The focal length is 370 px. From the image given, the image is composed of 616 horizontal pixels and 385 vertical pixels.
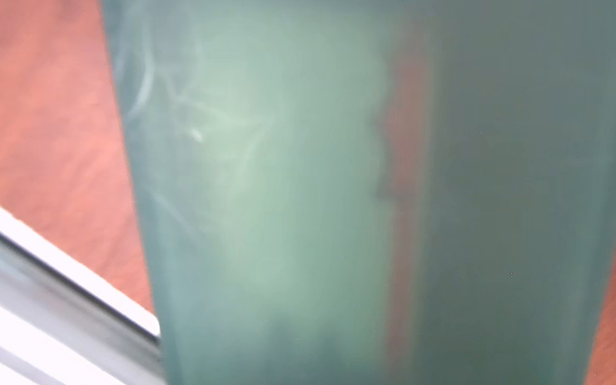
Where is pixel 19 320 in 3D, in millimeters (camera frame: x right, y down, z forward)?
(-86, 38, 130)

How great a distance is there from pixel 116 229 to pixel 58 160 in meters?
0.022

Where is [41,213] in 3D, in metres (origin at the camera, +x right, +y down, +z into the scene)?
(-0.074, 0.006, 0.122)

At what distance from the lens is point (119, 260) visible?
0.405 ft

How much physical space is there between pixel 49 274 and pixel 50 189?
25 millimetres

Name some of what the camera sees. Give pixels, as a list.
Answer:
- translucent green pencil case (375, 180)

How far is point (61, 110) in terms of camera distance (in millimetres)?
115

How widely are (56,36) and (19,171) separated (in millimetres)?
37

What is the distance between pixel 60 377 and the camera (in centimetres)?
13.4

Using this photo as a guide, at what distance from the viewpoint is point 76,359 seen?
13.2cm

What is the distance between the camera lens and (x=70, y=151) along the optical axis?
11.7cm

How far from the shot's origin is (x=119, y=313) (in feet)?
0.417

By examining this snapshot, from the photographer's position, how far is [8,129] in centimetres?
11.7

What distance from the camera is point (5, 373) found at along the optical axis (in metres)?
0.135
